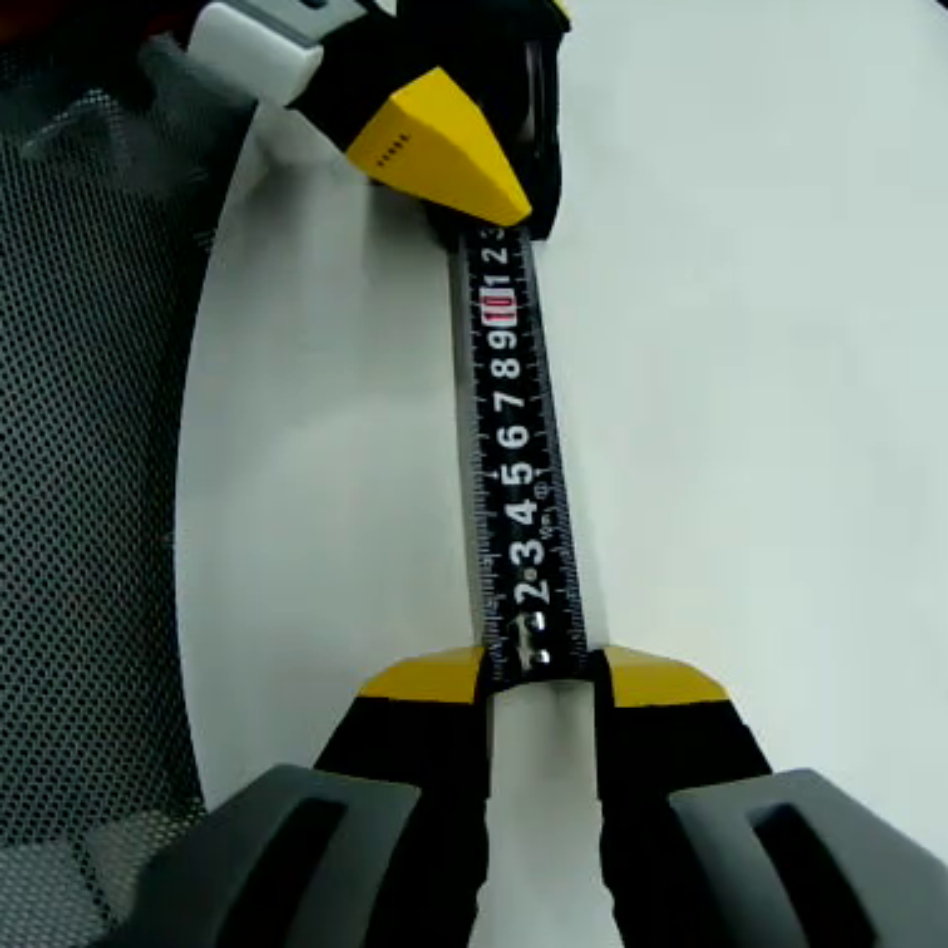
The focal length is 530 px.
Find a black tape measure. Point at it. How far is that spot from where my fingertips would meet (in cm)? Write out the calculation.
Where the fingertips would meet: pixel (545, 645), depth: about 12.5 cm
Black tape measure: pixel (535, 630), depth: about 11.5 cm
Forward = object depth - fingertip depth = 11.5 - 12.5 = -1.0 cm
Right of the fingertips: about -0.3 cm
Down from the fingertips: about -0.9 cm
Distance = sqrt(forward^2 + right^2 + down^2) = sqrt((-1.0)^2 + (-0.3)^2 + (-0.9)^2) = 1.4 cm
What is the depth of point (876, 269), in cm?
16.3
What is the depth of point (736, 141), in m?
0.189
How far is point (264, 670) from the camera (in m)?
0.126
